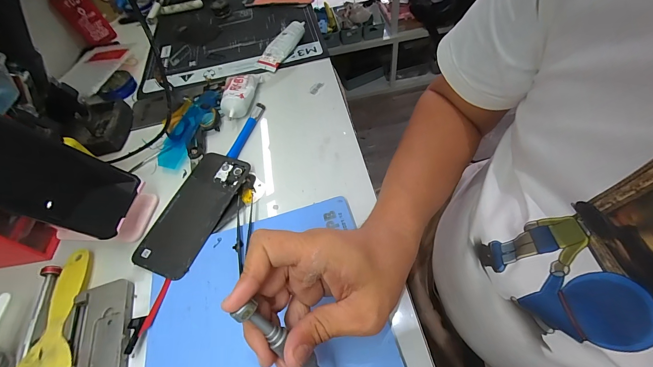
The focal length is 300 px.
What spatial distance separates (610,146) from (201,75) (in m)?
0.559

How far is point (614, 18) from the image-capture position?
0.552 ft

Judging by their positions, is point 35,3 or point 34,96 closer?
point 34,96

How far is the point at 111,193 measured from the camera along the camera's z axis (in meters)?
0.329

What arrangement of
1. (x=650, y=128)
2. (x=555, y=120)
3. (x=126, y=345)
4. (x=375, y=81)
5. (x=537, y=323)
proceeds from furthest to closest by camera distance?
(x=375, y=81), (x=126, y=345), (x=537, y=323), (x=555, y=120), (x=650, y=128)

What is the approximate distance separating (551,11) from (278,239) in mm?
250

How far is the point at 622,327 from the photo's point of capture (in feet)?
0.660

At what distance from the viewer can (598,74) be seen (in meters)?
0.183

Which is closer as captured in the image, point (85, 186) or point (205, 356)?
point (205, 356)

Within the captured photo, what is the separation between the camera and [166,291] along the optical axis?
0.311m

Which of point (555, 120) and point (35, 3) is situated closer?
point (555, 120)

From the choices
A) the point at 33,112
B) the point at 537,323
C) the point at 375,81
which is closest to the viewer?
the point at 537,323

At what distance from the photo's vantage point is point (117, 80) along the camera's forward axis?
21.38 inches

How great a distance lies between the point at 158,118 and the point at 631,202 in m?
0.550

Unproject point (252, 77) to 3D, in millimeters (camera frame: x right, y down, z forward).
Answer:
(-120, -173, 485)

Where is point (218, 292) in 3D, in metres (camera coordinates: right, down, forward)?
(-0.108, 0.110, 0.304)

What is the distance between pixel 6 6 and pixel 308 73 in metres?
0.358

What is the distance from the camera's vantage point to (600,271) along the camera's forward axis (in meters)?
0.220

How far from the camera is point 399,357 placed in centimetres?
24.9

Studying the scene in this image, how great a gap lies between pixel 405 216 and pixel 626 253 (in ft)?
0.494

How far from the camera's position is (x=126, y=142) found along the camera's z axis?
46.2cm

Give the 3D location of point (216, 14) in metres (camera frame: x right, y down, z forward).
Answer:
(-0.235, -0.363, 0.644)

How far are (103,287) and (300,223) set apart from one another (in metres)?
0.213
